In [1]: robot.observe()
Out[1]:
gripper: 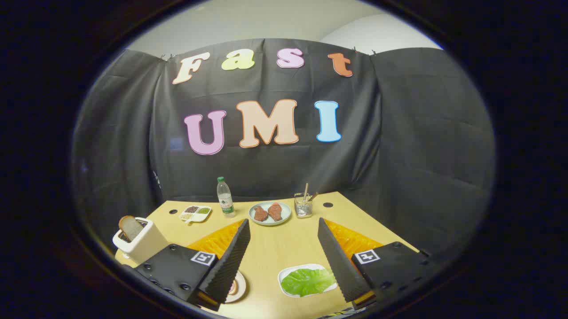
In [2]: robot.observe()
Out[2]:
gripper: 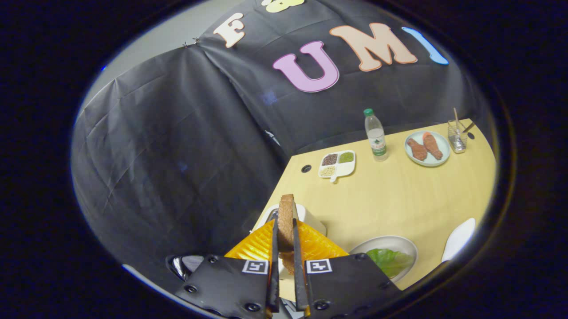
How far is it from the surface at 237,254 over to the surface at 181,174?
0.670 meters.
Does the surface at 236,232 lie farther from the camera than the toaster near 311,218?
Yes.
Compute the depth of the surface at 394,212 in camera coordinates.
0.312 meters.
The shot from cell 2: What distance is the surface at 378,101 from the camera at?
0.570 meters.
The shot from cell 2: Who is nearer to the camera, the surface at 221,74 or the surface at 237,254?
The surface at 237,254.
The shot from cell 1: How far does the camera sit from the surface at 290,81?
0.810 meters.
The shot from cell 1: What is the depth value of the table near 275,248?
0.444 meters.
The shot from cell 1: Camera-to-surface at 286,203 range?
0.807 meters.
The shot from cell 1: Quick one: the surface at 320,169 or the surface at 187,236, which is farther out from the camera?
The surface at 320,169.
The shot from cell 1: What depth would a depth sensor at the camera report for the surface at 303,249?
0.434 meters.
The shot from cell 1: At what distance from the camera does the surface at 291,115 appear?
0.869 meters.
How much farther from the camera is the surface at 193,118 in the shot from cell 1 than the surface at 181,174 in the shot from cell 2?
0.228 meters.
